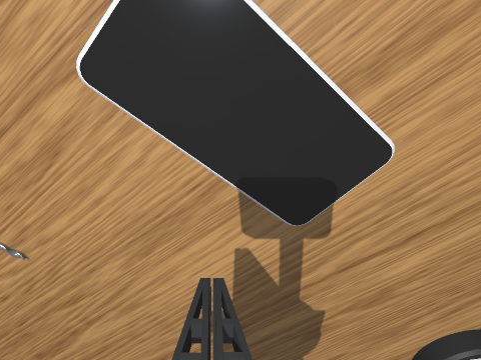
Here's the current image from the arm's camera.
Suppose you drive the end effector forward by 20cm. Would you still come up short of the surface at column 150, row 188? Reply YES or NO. NO.
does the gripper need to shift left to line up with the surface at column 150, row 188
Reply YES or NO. YES.
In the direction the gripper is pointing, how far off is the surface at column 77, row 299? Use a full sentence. Measured along the approach axis, the fingertips are short of the surface at column 77, row 299 by 8.2cm.
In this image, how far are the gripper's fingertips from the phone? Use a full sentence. The phone sits 8.8cm from the gripper's fingertips.
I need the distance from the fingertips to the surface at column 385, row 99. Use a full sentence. The surface at column 385, row 99 sits 13.0cm from the gripper's fingertips.
